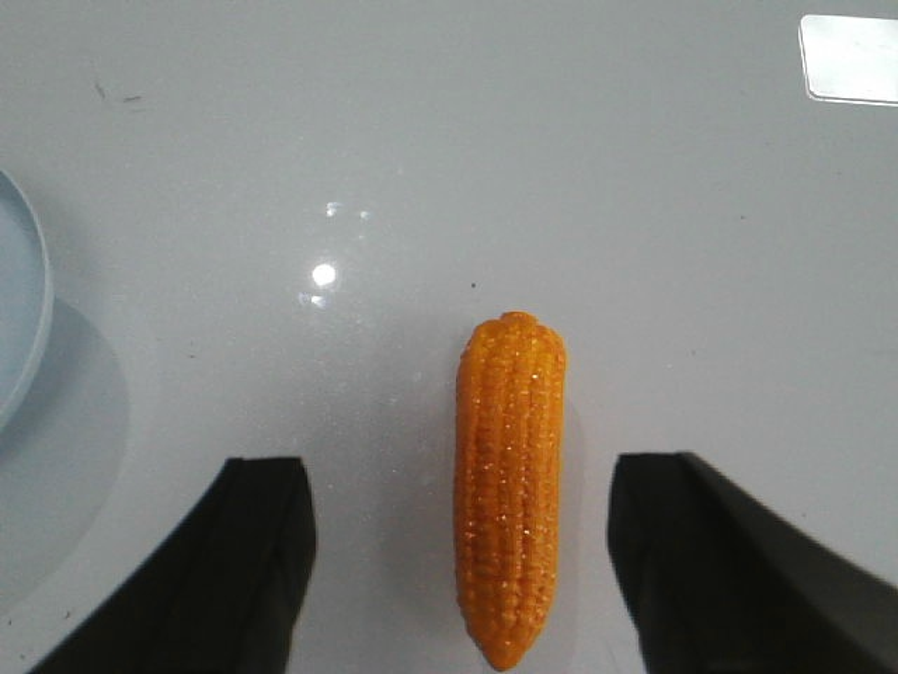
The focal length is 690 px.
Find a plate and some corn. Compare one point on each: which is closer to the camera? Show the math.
Plate: pixel (25, 284), depth: about 35.2 cm
Corn: pixel (510, 386), depth: about 27.5 cm
Comparison: 27.5 < 35.2
Closer: corn
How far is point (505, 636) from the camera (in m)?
0.243
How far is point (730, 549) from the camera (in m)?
0.089
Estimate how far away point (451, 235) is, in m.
0.361
